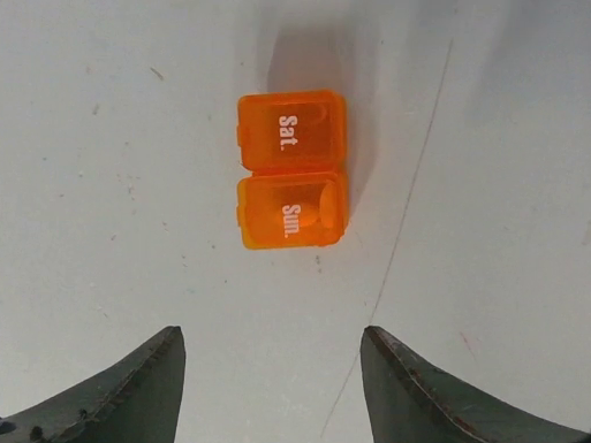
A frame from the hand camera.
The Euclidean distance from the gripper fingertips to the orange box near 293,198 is 0.062 meters.
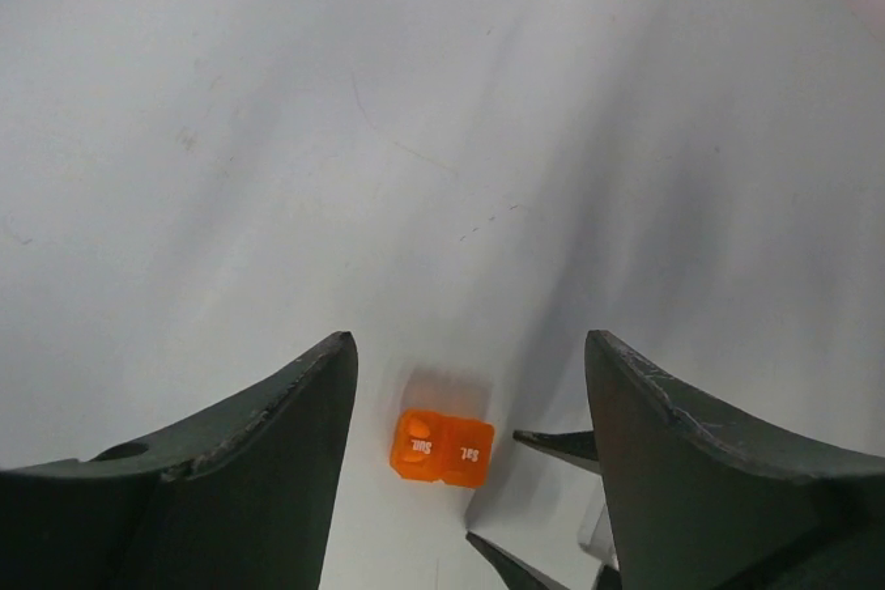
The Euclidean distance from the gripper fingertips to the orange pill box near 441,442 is 0.203 meters.
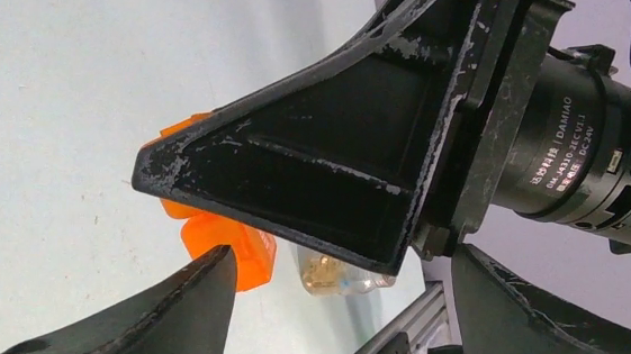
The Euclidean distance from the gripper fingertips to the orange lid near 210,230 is 0.045 meters.
